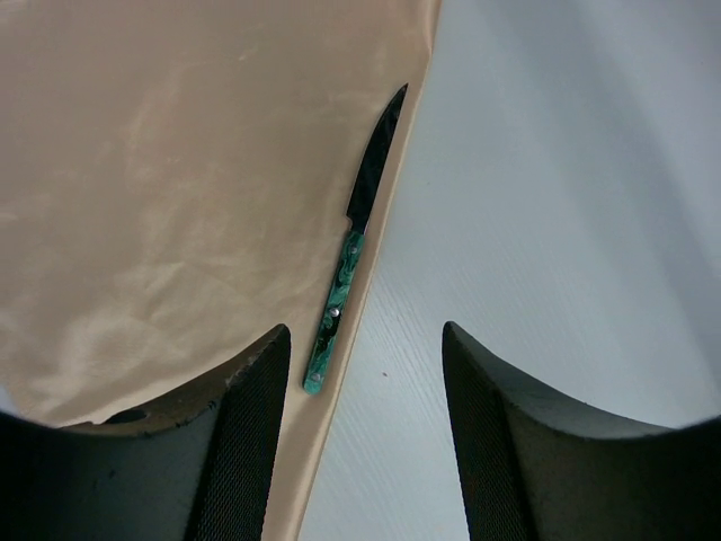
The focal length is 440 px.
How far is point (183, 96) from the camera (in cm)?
29.0
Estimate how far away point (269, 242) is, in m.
0.302
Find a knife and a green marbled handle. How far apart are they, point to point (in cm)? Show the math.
Knife: at (376, 151), depth: about 32.3 cm
Green marbled handle: at (313, 380), depth: about 30.0 cm
Offset in the image plane: about 16.7 cm
Depth offset = 32.3 - 30.0 = 2.3 cm
Total distance = sqrt(offset in the image plane^2 + depth offset^2) = sqrt(16.7^2 + 2.3^2) = 16.9 cm
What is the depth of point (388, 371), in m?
0.321
